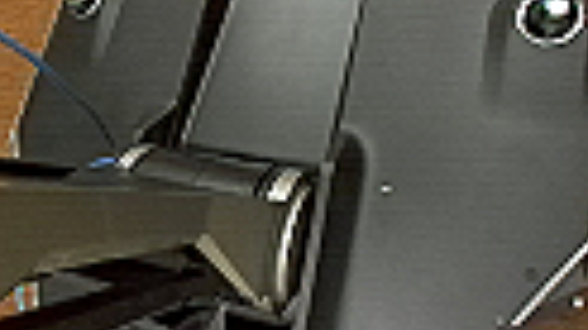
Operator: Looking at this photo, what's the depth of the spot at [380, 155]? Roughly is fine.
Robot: about 419 millimeters
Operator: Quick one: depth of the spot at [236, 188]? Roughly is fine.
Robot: about 349 millimeters
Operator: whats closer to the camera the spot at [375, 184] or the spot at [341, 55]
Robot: the spot at [375, 184]
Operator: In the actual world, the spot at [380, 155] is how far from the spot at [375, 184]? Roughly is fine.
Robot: about 29 millimeters
